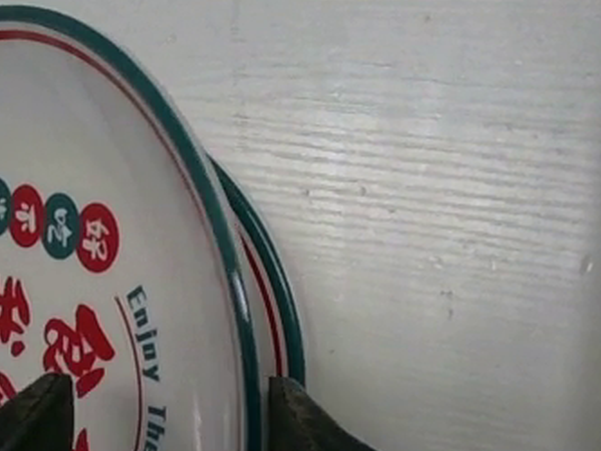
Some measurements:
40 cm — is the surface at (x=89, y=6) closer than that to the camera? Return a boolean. True
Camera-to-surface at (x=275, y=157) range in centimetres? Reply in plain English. The scene depth at the surface at (x=275, y=157) is 24.7 cm.
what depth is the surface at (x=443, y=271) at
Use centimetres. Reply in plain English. From the viewpoint of this photo, the surface at (x=443, y=271) is 23.7 cm away.
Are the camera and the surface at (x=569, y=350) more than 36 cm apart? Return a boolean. False
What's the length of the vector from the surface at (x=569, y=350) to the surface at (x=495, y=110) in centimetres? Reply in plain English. The direct distance between the surface at (x=569, y=350) and the surface at (x=495, y=110) works out to 7.9 cm.
